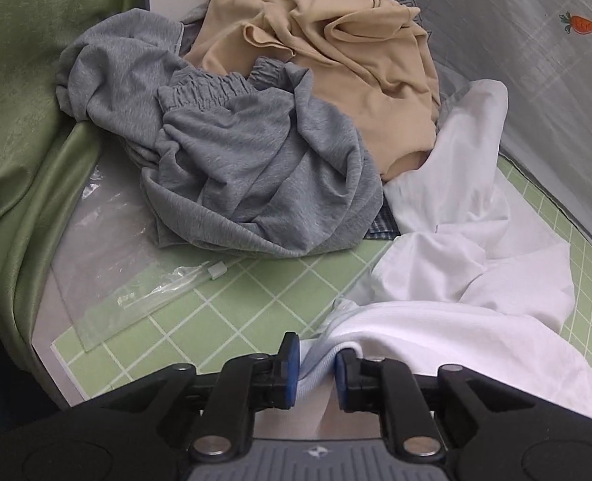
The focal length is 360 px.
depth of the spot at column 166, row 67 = 0.345 m
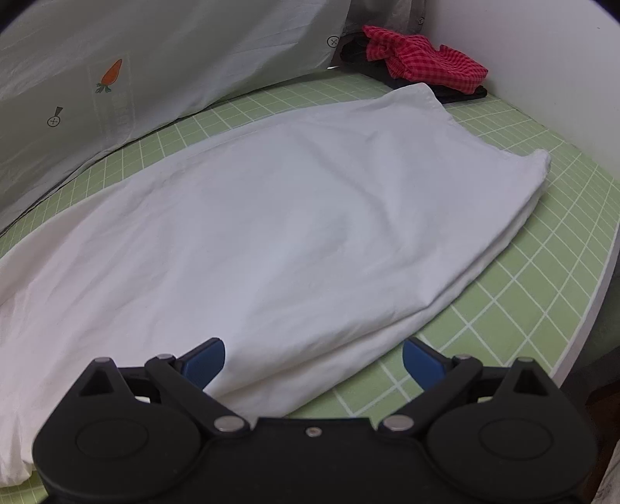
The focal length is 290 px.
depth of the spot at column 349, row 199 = 0.276 m
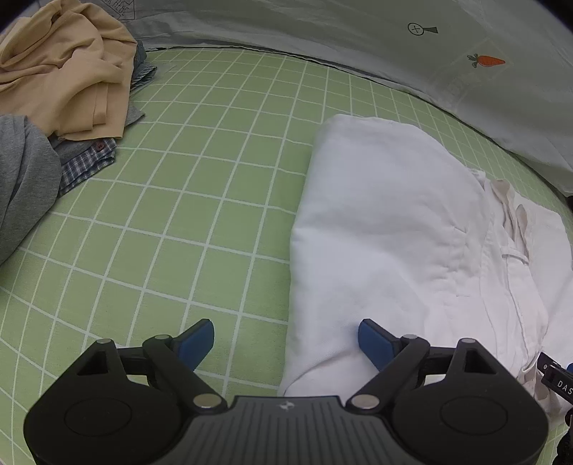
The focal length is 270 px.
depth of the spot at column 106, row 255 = 0.182 m
